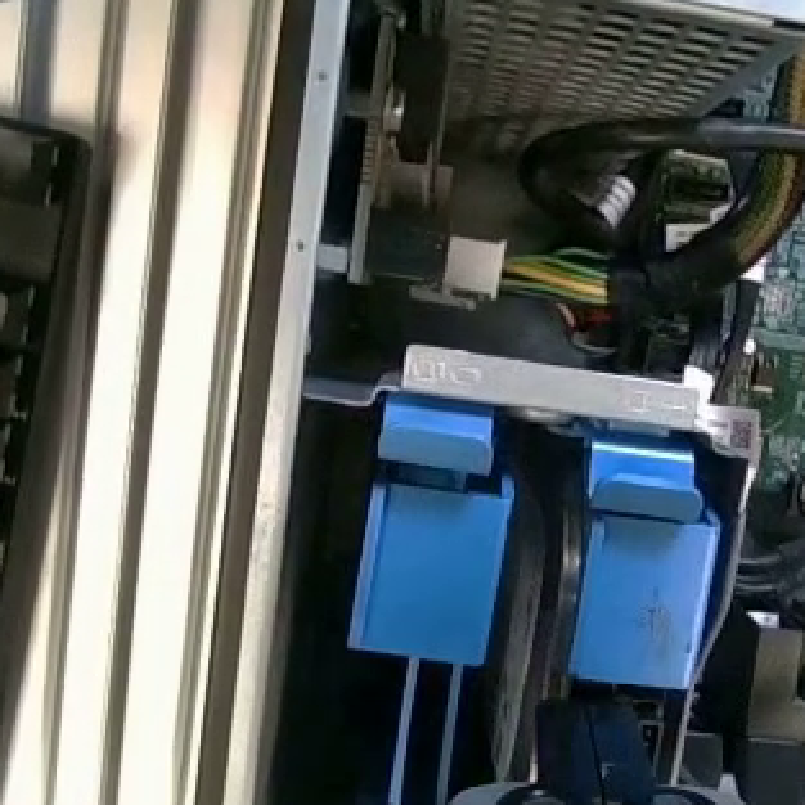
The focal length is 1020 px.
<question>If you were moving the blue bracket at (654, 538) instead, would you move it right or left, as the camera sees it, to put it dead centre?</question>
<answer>left</answer>
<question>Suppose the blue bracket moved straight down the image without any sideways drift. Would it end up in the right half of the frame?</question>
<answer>yes</answer>
